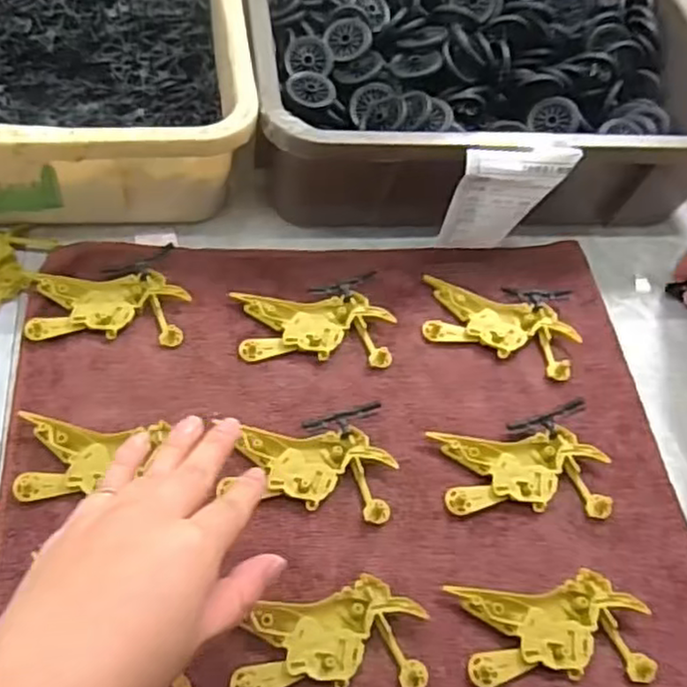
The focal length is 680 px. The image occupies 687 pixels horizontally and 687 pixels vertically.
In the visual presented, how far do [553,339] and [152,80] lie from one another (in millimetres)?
357

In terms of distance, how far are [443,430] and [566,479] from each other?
0.254 ft

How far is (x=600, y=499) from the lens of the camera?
1.389ft

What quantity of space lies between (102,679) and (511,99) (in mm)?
509

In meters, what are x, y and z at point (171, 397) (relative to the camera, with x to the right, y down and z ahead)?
(-0.108, 0.034, 0.410)

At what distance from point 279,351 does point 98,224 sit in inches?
6.53

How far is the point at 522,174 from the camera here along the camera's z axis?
1.488ft

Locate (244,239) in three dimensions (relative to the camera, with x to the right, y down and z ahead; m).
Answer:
(-0.076, -0.077, 0.496)

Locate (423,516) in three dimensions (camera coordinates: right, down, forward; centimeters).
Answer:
(4.3, 10.0, 40.3)

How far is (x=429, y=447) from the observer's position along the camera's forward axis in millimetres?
425

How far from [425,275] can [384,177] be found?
0.244 ft

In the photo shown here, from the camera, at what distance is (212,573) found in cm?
26.7

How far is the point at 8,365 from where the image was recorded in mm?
400

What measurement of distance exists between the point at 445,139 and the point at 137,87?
0.247m

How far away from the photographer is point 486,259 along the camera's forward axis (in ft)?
1.688

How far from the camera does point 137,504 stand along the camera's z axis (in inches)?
10.85

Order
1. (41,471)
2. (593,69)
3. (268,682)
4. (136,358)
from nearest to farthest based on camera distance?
1. (268,682)
2. (41,471)
3. (136,358)
4. (593,69)

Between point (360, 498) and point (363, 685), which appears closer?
point (363, 685)

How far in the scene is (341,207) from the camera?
499mm

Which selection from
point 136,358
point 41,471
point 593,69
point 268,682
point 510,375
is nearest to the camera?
point 268,682

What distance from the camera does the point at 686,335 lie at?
0.520 metres

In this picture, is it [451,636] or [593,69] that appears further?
[593,69]

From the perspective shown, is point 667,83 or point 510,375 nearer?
point 510,375
